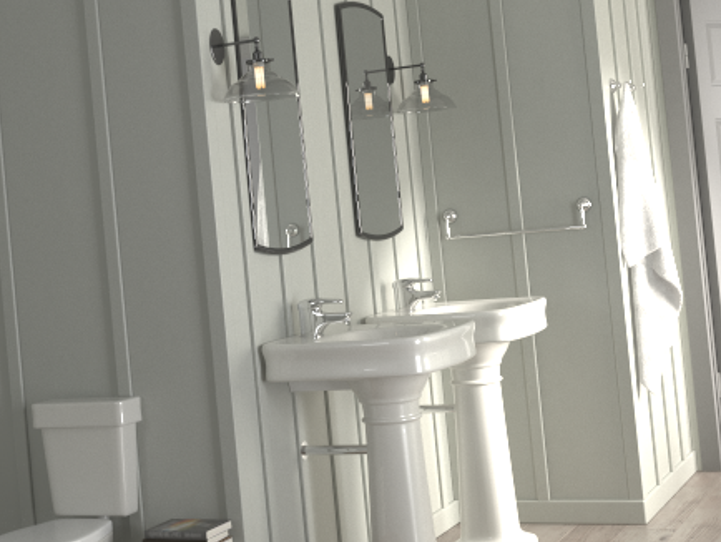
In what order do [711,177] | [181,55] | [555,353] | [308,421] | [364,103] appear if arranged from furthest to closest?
[711,177], [555,353], [364,103], [308,421], [181,55]

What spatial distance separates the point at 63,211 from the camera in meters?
4.51

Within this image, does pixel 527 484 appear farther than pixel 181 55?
Yes

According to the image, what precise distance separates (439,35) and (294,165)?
133cm

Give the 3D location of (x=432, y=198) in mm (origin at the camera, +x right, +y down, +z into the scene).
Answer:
(288, -291, 5896)

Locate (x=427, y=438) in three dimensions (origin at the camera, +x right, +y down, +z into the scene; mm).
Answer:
(256, 641, 5748)

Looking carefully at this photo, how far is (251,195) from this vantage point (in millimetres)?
4482

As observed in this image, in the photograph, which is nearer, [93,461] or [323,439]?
[93,461]

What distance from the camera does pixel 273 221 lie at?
461 centimetres

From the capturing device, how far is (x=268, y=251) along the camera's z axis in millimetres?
4561

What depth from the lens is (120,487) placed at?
14.3ft

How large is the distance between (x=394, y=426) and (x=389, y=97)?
1.56m

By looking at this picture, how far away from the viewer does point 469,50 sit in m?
5.80

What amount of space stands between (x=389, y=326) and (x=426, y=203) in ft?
3.93

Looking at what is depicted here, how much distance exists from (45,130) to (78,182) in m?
0.20

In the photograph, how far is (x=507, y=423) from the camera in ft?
19.2

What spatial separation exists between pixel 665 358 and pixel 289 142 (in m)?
2.26

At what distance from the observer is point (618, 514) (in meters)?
5.70

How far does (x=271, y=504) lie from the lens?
4488 millimetres

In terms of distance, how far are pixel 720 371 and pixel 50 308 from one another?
3278 mm

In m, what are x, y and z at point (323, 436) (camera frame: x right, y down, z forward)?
(-0.13, 0.54, 4.88)

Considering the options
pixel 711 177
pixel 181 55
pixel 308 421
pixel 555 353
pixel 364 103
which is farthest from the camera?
pixel 711 177

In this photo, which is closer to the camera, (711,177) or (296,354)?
(296,354)
